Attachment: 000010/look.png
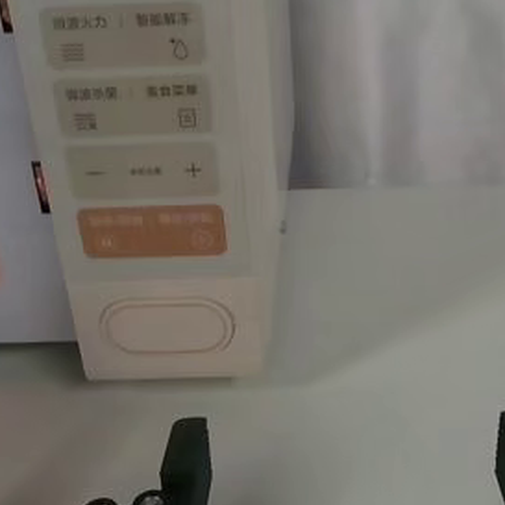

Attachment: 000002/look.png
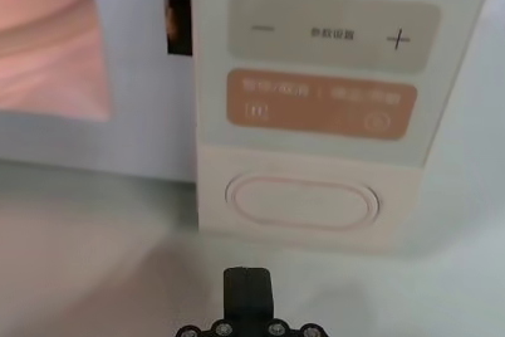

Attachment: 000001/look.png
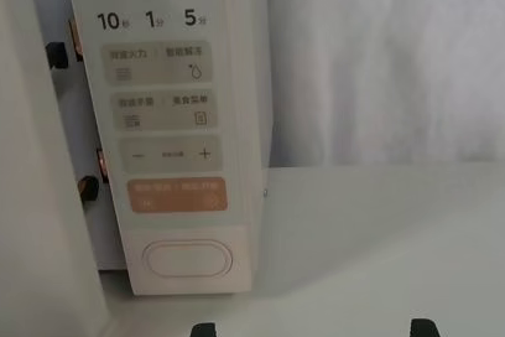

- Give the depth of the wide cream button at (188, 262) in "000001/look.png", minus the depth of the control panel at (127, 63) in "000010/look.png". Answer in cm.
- 4.8 cm.
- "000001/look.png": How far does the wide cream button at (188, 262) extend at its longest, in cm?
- Approx. 5.7 cm.
